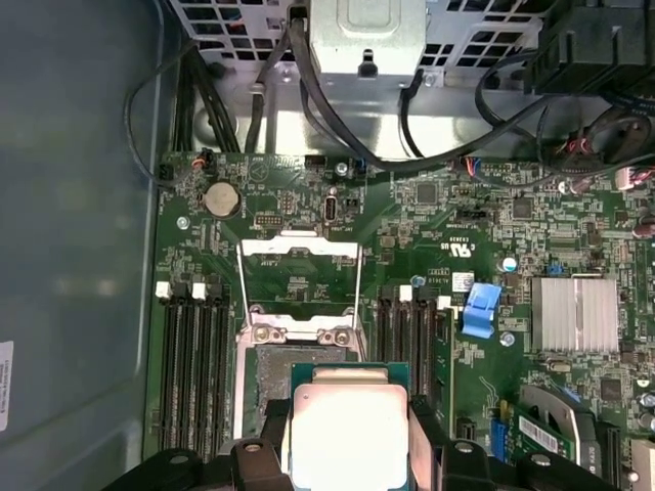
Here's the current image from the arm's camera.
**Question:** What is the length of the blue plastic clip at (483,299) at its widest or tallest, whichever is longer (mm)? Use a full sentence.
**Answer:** The physical length of the blue plastic clip at (483,299) comes to roughly 31 mm.

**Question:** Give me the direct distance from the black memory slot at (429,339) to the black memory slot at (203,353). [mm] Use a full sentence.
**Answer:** Between the black memory slot at (429,339) and the black memory slot at (203,353), the distance is 131 mm.

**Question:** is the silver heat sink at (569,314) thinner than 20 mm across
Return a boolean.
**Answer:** false

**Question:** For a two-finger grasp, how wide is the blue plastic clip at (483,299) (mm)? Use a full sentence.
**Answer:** The real-world width of the blue plastic clip at (483,299) is close to 16 mm.

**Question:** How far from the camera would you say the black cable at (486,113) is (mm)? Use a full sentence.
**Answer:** The depth of the black cable at (486,113) is 235 mm.

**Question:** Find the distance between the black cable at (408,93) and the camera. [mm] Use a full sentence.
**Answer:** The z-distance from the camera to the black cable at (408,93) is 256 mm.

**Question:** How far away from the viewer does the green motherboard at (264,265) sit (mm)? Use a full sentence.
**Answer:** From where the picture was taken, the green motherboard at (264,265) is about 242 mm away.

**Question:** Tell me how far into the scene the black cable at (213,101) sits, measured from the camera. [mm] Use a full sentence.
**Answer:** The range from the camera to the black cable at (213,101) is 259 mm.

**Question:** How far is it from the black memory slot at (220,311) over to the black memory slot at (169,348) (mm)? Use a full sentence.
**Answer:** In the real scene, the black memory slot at (220,311) and the black memory slot at (169,348) are separated by 37 mm, point to point.

